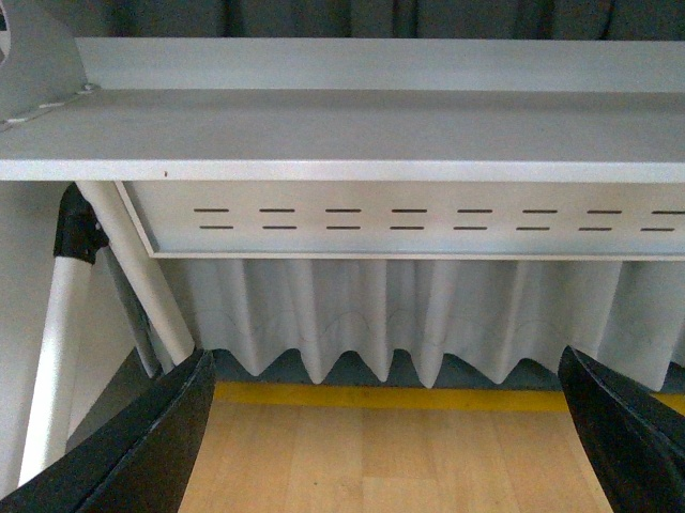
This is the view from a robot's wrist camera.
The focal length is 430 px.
how far away is the surface at column 33, row 422 from the camera in this shot -> I'd estimate 43 cm.
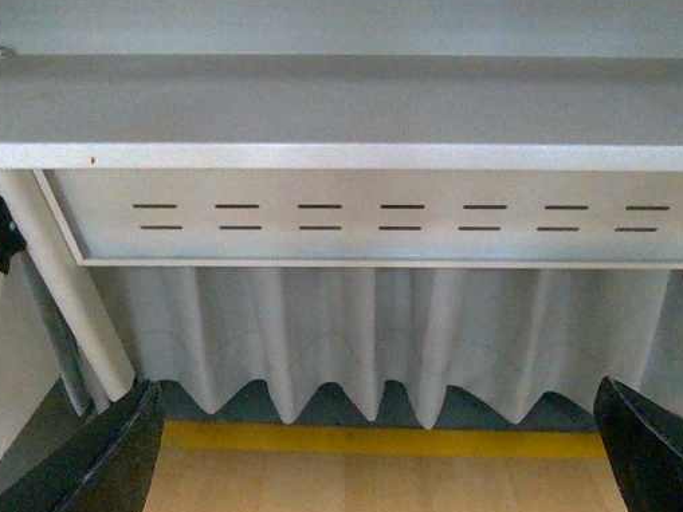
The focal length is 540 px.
how far away is the surface at column 517, row 413 from the camera in this shot -> I'd estimate 76 cm.
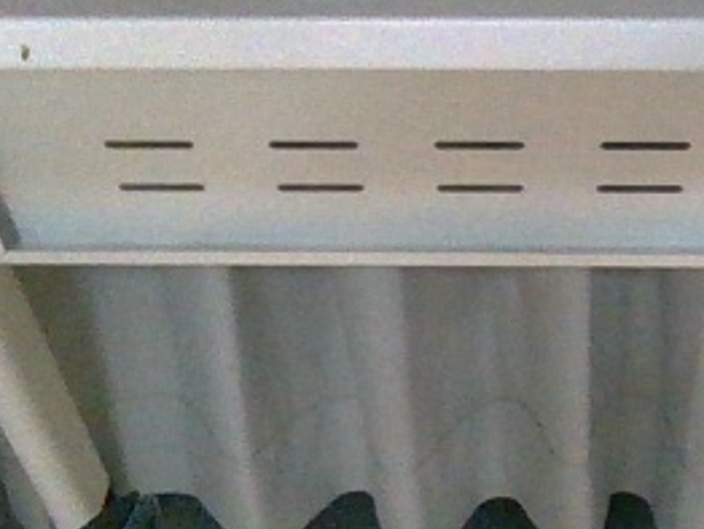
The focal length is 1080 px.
how far away is the surface at column 237, row 44 from the camera in this shot -> I'd estimate 37 cm.
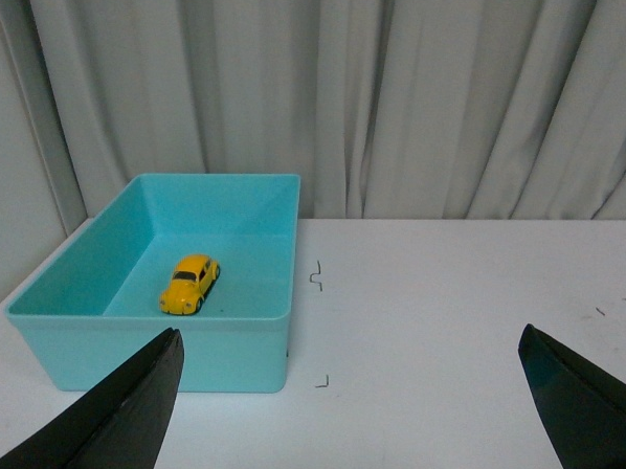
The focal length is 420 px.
how far away is the surface at column 586, row 153 from the camera in this shot -> I'd estimate 60 cm.
